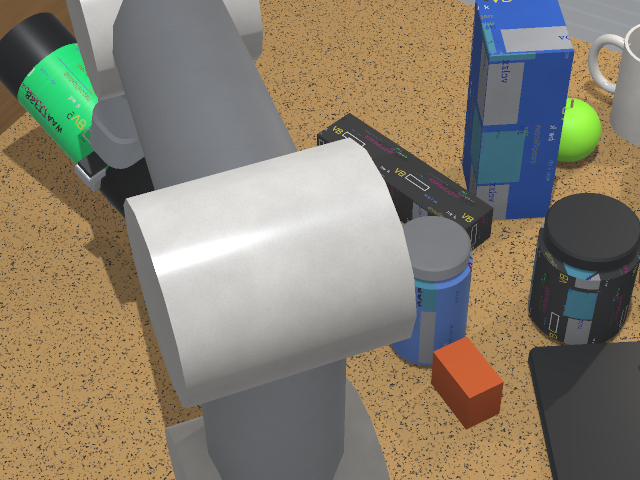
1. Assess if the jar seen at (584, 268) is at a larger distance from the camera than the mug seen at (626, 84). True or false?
False.
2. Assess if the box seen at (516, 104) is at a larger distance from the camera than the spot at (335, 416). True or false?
True.
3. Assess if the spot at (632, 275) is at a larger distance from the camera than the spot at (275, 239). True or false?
True.
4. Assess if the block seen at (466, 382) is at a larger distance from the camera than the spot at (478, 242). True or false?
False.
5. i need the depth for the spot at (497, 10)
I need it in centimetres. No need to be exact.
105 centimeters.
